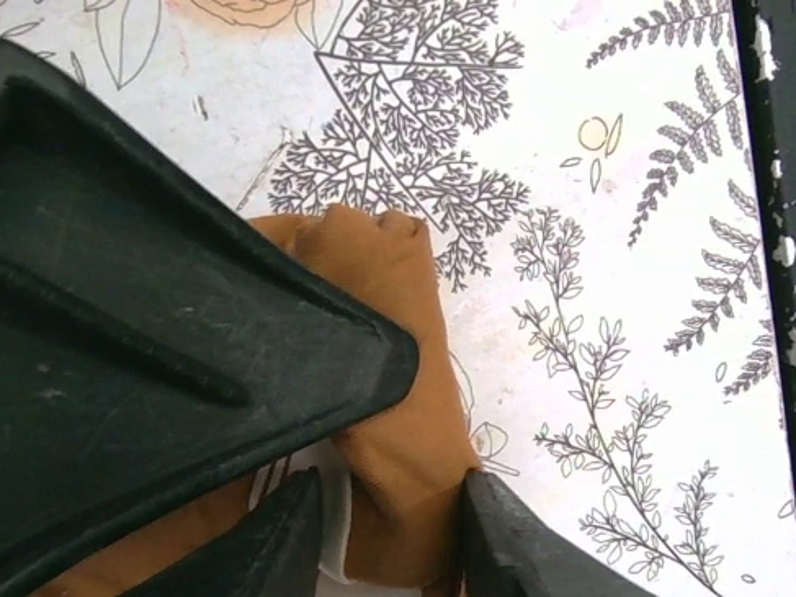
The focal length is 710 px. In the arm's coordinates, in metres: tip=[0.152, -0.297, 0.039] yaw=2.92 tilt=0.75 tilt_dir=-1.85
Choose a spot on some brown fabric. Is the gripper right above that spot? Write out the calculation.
Brown fabric: at (409, 450)
Going straight down, the gripper lands at: (400, 488)
Offset right in the image ≈ 0.001 m
Offset up in the image ≈ 0.012 m
Image right, in the arm's axes = (cos(yaw), sin(yaw)) = (cos(2.92), sin(2.92)) = (-0.976, 0.220)
Image up, in the arm's axes = (-sin(yaw), cos(yaw)) = (-0.220, -0.976)
Move = offset right × image right + offset up × image up = 0.001 × (-0.976, 0.220) + 0.012 × (-0.220, -0.976) = (-0.004, -0.011) m
Target = tip + move = (0.152, -0.297) + (-0.004, -0.011) = (0.148, -0.308) m
Distance to move = √((-0.004)² + (-0.011)²) = 0.012 m
Lined up (within 0.02 m)? 0.012 < 0.02, so yes
